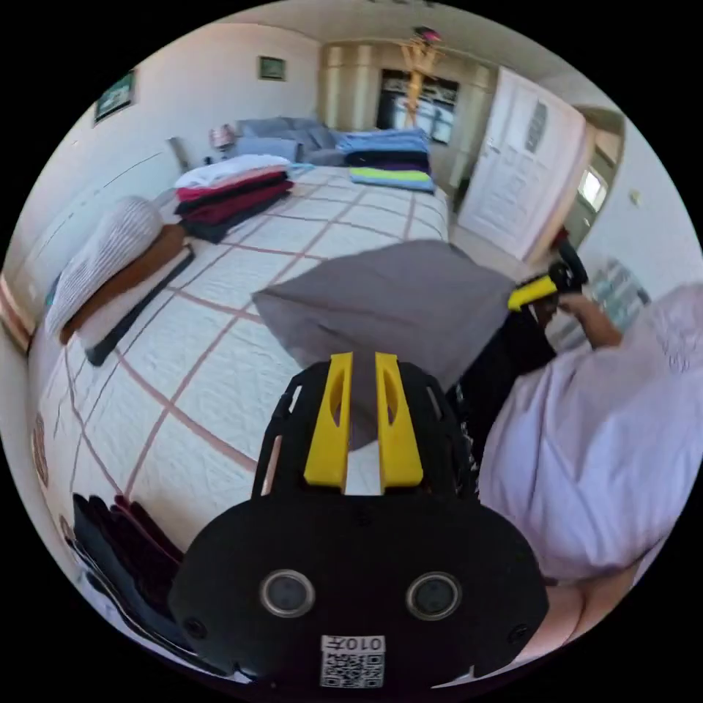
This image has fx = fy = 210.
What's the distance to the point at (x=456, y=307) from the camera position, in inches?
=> 14.5
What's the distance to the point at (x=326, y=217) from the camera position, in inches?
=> 19.8
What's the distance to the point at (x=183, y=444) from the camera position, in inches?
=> 7.9
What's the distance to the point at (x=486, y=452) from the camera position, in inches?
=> 9.8
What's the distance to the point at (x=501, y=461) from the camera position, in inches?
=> 8.8
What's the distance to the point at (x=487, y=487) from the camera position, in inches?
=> 8.9
